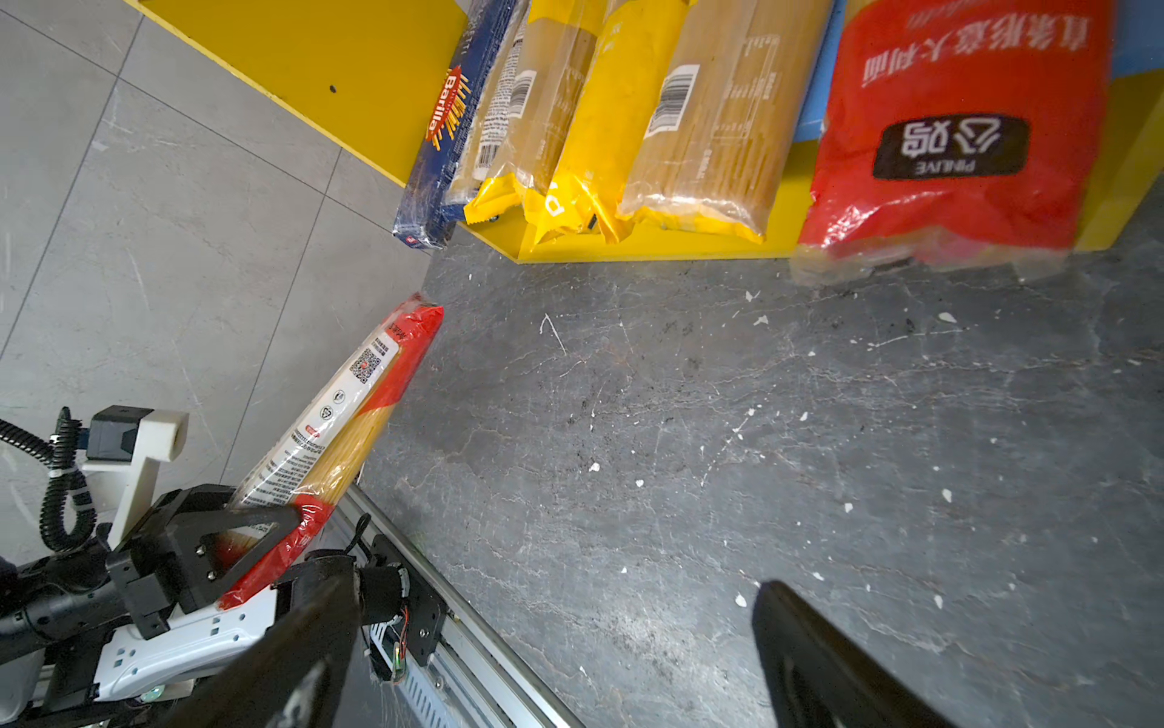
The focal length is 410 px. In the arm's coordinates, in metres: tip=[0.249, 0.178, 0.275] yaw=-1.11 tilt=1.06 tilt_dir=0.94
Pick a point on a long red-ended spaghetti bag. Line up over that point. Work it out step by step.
Long red-ended spaghetti bag: pixel (340, 428)
Spot straight below the gripper: (793, 569)
Offset right in the picture ≈ -0.278 m
Offset up in the picture ≈ 0.101 m
Picture right, in the arm's axes = (cos(yaw), sin(yaw)) = (cos(-1.11), sin(-1.11)) = (0.445, -0.896)
Picture up, in the arm's axes = (-sin(yaw), cos(yaw)) = (0.896, 0.445)
Move = offset right × picture right + offset up × picture up = -0.278 × (0.445, -0.896) + 0.101 × (0.896, 0.445) = (-0.033, 0.294) m
Goal = tip + move = (0.249, 0.178) + (-0.033, 0.294) = (0.216, 0.472) m
Length of the move = √((-0.033)² + 0.294²) = 0.296 m
Lined up before the move (within 0.02 m)? 0.296 ≥ 0.02, so no
